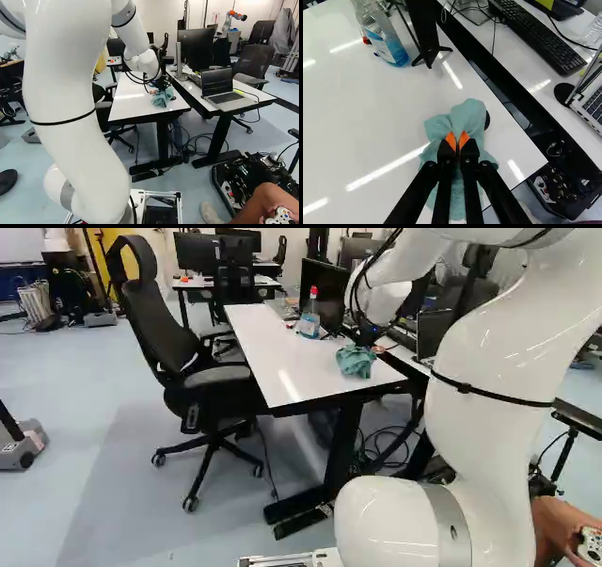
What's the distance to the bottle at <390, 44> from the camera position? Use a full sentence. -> Looking through the camera, the bottle at <390, 44> is about 30 cm away.
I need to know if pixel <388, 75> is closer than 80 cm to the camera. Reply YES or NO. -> YES
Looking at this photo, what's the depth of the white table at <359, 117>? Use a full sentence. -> The image puts the white table at <359, 117> at a depth of 31 cm.
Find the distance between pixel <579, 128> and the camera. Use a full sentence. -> From the lens, pixel <579, 128> is about 29 cm away.
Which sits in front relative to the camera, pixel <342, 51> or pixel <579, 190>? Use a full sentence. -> Checking pixel <342, 51> against pixel <579, 190>, the one with less depth is pixel <342, 51>.
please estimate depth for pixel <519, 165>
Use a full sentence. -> As far as I can tell, pixel <519, 165> is 26 cm from the camera.
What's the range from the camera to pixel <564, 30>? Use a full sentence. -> The range from the camera to pixel <564, 30> is 43 cm.
